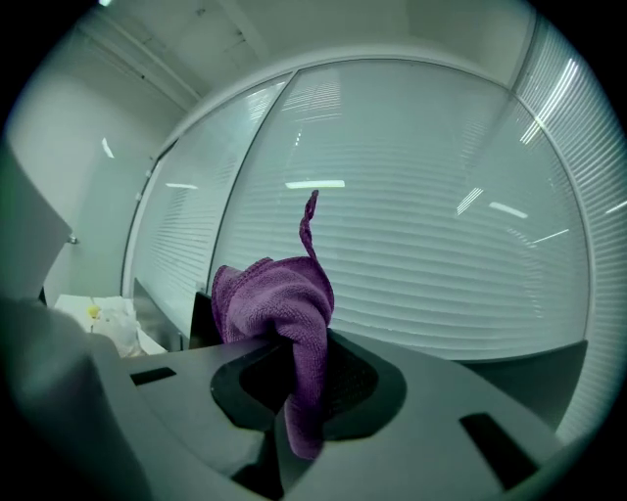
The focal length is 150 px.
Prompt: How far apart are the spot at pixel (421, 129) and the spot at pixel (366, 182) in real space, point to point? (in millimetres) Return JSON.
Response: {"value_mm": 249}

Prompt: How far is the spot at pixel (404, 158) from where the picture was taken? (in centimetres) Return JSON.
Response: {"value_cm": 28.1}

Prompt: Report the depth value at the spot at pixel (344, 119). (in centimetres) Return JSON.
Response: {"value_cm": 35.8}

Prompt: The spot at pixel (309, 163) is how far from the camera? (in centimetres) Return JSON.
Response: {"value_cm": 35.6}

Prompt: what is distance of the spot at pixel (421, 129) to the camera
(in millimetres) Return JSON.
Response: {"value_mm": 278}

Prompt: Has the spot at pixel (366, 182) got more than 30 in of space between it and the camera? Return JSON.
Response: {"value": false}

